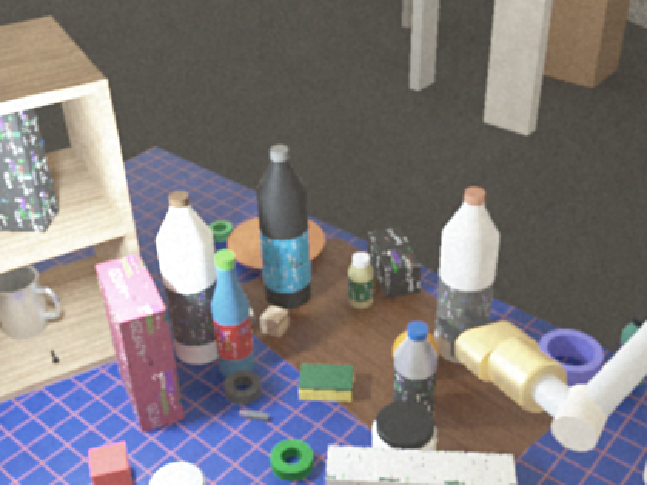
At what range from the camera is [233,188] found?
188.0cm

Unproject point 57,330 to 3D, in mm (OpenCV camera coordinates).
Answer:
(-474, 157, 1466)

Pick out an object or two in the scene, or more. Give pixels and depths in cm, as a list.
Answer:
- block [274,321]: 144.0 cm
- bottle [188,280]: 130.5 cm

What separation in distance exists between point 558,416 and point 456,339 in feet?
0.718

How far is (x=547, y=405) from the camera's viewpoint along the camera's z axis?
1012 mm

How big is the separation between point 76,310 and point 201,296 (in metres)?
0.317

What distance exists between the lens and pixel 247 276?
5.274ft

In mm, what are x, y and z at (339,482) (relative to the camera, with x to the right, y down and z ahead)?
(20, 293, 1006)

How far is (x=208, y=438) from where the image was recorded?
1.272 metres

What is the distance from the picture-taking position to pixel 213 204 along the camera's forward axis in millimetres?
1828

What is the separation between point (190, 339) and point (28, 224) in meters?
0.319

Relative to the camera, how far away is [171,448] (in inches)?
49.44

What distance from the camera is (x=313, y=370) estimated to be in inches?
52.97

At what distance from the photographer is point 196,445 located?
49.60 inches
